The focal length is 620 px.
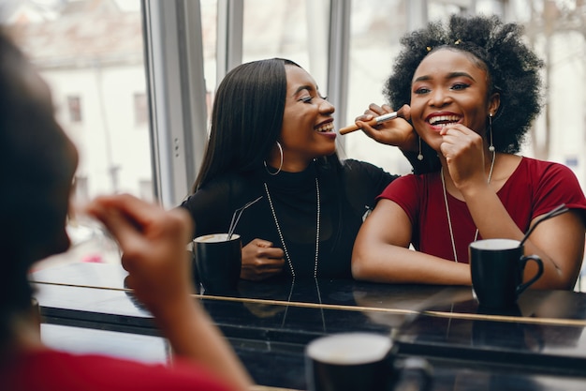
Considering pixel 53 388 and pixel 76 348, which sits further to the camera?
pixel 76 348

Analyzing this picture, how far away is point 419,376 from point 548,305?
413 millimetres

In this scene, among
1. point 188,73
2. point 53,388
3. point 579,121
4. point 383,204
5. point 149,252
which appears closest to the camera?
point 53,388

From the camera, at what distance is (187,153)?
107 inches

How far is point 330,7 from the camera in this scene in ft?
13.0

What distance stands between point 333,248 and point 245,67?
23.7 inches

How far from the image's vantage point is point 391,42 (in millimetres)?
4902

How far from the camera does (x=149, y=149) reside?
8.79 feet

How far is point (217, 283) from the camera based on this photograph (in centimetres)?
142

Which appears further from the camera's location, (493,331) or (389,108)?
(389,108)

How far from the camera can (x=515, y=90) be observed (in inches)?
70.8

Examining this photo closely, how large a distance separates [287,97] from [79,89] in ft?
3.13

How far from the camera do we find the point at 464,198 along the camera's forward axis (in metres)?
1.56

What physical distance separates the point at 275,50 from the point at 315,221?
1.79 metres

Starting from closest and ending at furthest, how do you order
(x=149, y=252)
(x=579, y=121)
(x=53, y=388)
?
(x=53, y=388) → (x=149, y=252) → (x=579, y=121)

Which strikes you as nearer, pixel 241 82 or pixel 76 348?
pixel 76 348

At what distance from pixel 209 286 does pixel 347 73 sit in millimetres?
2930

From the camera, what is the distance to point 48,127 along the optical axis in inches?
21.1

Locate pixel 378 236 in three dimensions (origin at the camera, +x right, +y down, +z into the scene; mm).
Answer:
(222, 107, 1604)

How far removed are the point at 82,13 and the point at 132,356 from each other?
1584 mm

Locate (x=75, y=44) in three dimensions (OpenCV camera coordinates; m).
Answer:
(-0.81, -0.56, 2.30)

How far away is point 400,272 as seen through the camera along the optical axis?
1.44 meters

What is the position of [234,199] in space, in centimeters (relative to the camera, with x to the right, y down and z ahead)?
(-17, 1, 181)
